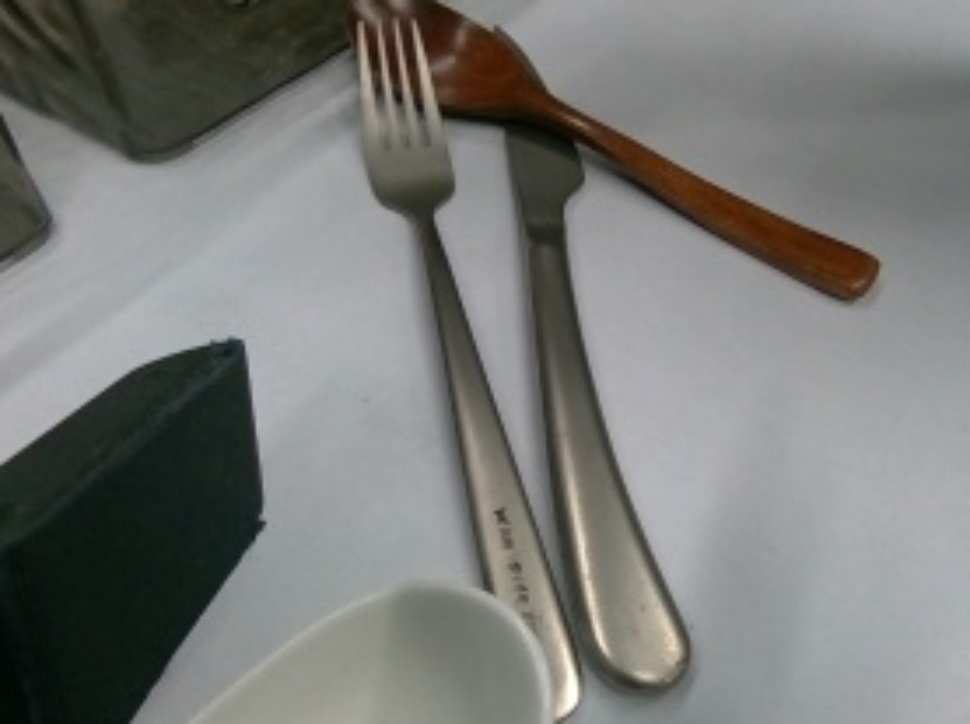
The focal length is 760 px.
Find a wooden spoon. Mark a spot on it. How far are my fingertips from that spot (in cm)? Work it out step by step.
Where the fingertips would meet: at (621, 368), depth ≈ 11.4 cm
Wooden spoon: at (639, 162), depth ≈ 22.2 cm
Forward = object depth - fingertip depth = 22.2 - 11.4 = 10.8 cm
Right of the fingertips ≈ 1.4 cm
Down from the fingertips ≈ -5.3 cm
Distance = sqrt(forward^2 + right^2 + down^2) = sqrt(10.8^2 + 1.4^2 + (-5.3)^2) = 12.1 cm
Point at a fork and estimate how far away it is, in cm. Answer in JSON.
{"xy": [453, 355], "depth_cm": 17.3}
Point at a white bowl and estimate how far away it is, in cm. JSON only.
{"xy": [393, 669], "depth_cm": 12.0}
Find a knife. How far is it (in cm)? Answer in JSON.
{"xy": [569, 424], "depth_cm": 16.3}
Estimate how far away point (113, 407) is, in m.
0.072
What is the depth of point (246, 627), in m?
0.133
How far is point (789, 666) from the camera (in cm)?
13.7
